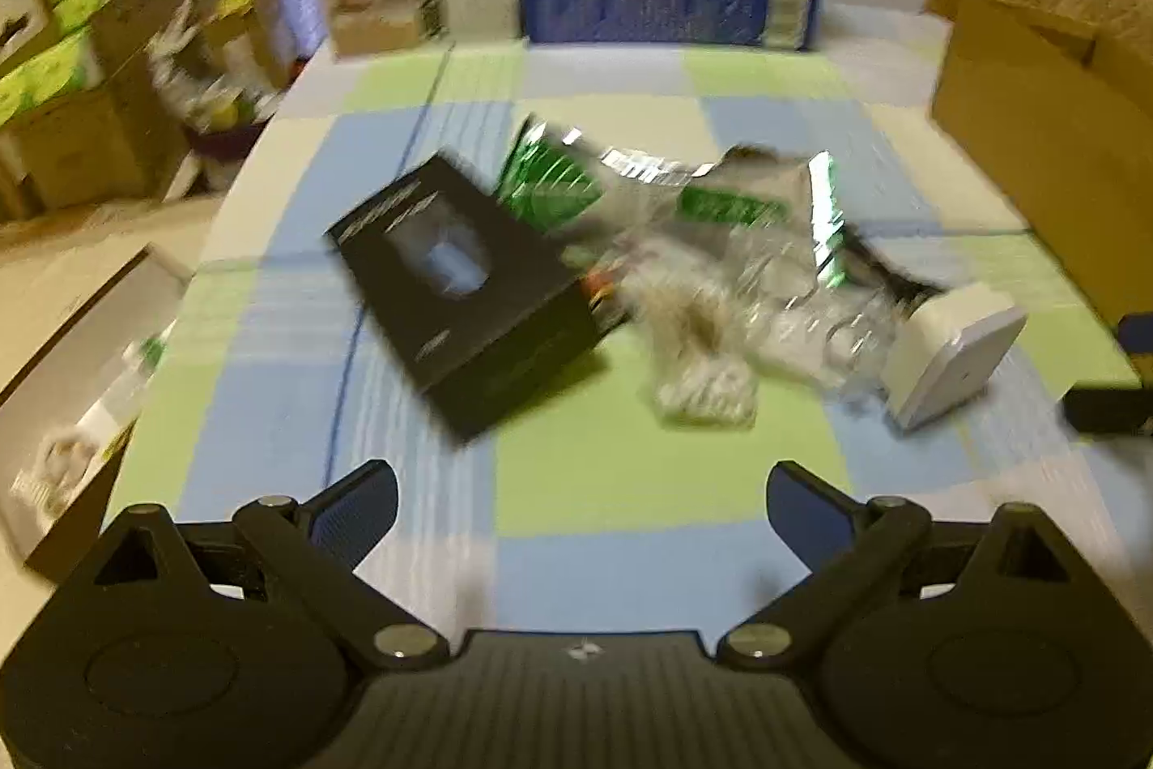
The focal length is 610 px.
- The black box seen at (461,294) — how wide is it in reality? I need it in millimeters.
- 78 millimetres wide.
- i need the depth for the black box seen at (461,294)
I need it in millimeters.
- 238 millimetres.
